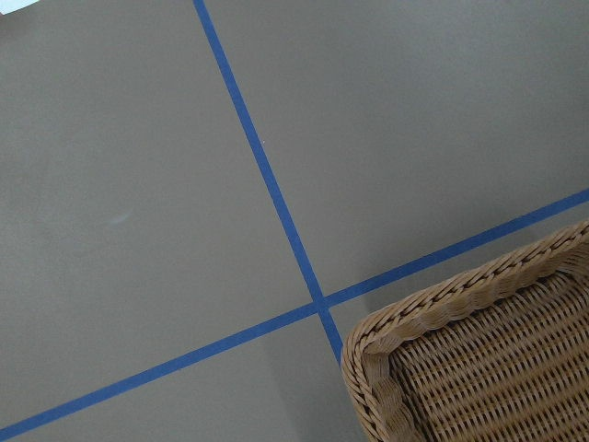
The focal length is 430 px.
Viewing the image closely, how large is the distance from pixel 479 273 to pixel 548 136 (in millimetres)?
177

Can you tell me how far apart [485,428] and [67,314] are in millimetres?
365

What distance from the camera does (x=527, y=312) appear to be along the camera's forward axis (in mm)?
343

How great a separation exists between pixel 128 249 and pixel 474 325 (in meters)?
0.309

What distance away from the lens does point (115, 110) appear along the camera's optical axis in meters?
0.423

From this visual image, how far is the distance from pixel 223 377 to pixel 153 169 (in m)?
0.201

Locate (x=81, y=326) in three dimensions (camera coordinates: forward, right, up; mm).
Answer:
(384, -192, -93)

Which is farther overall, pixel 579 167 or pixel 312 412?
pixel 579 167

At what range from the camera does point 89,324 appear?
0.384 meters

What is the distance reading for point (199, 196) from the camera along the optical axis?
15.72 inches

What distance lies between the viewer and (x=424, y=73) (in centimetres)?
40.8

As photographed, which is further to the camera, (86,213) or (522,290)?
(86,213)

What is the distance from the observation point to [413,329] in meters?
0.328

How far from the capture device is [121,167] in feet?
1.347

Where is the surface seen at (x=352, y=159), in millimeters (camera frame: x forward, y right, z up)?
(396, 53, 58)

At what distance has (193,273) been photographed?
38.6cm

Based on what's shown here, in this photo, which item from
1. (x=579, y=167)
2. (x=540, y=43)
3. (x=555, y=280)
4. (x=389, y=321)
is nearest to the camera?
(x=389, y=321)

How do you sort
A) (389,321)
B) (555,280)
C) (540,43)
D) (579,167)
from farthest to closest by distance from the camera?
(540,43) > (579,167) > (555,280) > (389,321)

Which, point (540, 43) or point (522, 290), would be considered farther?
point (540, 43)

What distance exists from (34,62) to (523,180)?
49.4 cm

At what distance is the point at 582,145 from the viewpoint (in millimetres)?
384

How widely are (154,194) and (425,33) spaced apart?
0.998 feet

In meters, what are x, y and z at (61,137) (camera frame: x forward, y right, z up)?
(0.421, -0.230, 0.084)
